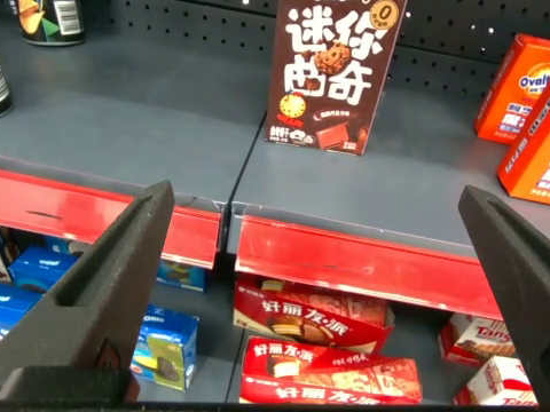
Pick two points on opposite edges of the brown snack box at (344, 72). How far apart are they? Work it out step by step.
Real size: about 8.4 cm
Edge pixels: (272, 65), (385, 77)
Size in pixels = sqrt((385 - 272)^2 + (77 - 65)^2) = 114 px
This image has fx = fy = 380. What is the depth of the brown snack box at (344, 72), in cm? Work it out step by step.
Distance = focal length * real size / size in pixels = 380 * 8.4 / 114 = 28.0 cm
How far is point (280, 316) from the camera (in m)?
0.575
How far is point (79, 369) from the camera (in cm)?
6.1
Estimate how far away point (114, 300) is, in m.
0.078
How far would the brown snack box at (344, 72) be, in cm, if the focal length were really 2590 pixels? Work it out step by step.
Distance = focal length * real size / size in pixels = 2590 * 8.4 / 114 = 190.8 cm
